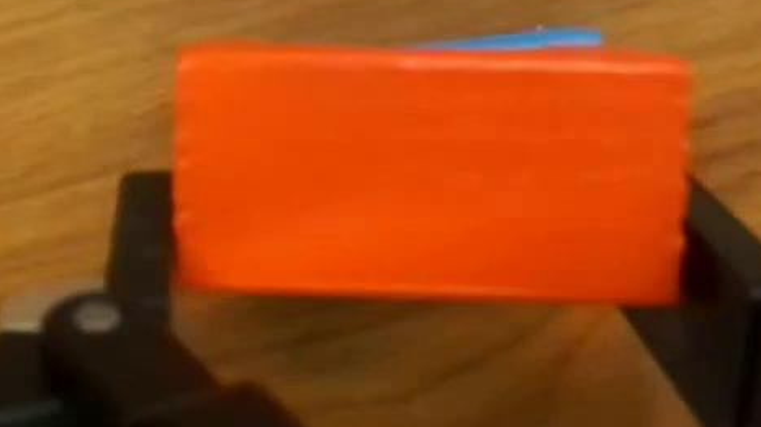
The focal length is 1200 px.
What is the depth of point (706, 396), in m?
0.141
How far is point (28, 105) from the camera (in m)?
0.207
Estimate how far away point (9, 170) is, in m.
0.208
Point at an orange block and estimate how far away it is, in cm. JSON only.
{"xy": [432, 174], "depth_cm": 14.8}
